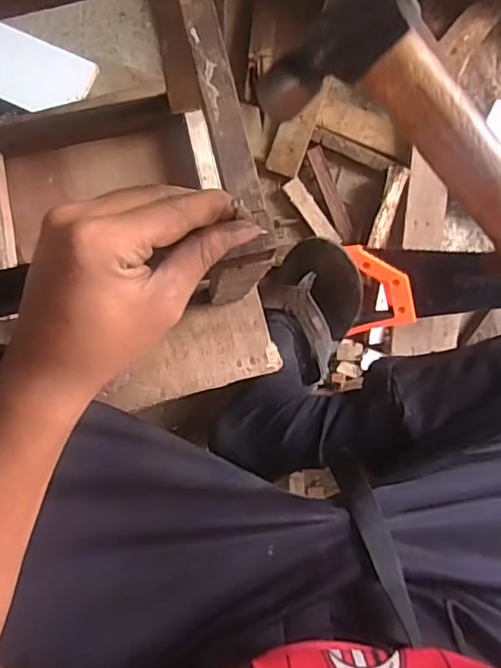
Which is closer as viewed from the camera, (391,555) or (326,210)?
(391,555)

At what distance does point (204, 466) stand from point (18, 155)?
0.36 m

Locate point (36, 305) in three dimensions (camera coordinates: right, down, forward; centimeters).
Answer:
(-9.7, -1.3, 24.1)

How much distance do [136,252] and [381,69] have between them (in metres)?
0.12

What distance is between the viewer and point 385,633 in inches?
17.38

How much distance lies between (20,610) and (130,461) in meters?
0.13

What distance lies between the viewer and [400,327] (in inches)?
30.88

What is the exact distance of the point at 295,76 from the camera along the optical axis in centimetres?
21.6

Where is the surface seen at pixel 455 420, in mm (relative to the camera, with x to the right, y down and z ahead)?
(190, 78, 570)

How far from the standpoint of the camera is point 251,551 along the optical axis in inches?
18.05

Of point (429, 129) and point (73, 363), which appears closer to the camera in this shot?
point (429, 129)

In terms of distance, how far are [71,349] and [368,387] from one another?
1.434 feet

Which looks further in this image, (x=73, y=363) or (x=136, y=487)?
(x=136, y=487)

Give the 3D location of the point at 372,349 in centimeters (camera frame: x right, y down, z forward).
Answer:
(16.2, 1.7, 79.4)

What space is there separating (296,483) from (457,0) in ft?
2.26

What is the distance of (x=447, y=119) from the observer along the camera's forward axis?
0.695 feet

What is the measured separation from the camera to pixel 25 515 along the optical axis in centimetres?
27.9

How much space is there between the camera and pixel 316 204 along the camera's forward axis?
75.9cm

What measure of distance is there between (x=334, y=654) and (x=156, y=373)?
0.27m

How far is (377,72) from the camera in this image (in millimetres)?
207

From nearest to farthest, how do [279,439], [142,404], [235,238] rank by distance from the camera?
[235,238] < [142,404] < [279,439]

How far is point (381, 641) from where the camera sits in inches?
17.30

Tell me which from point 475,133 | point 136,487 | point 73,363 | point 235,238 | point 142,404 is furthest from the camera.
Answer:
point 142,404
